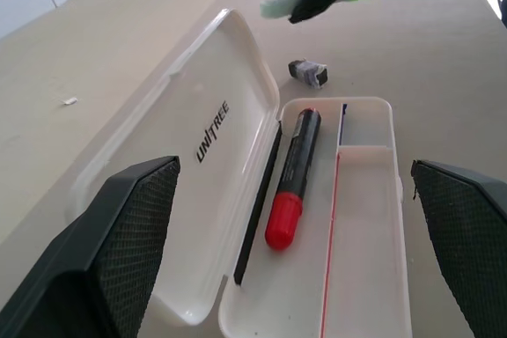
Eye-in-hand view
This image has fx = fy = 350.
Q1. To pick up the red marker seen at (286, 212), how wide is it across?
A1. Roughly 1.6 centimetres

Q2. Say how far the red marker seen at (286, 212) is from the case lid seen at (208, 113).
A2. Roughly 7.2 centimetres

